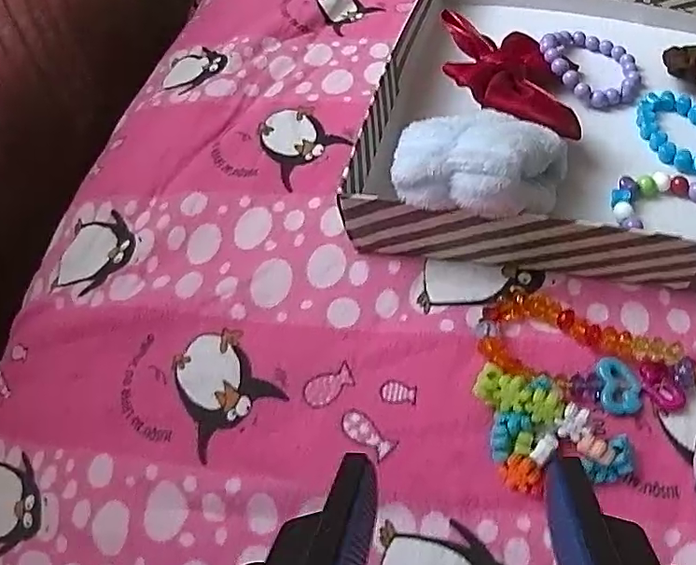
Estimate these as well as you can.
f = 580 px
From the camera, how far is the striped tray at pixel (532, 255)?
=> 0.220 m.
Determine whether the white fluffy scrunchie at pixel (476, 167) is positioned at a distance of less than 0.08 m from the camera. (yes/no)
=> No.
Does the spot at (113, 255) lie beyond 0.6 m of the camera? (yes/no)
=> No.
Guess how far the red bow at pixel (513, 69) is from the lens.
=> 0.267 m.
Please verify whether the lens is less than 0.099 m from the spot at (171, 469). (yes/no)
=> No.
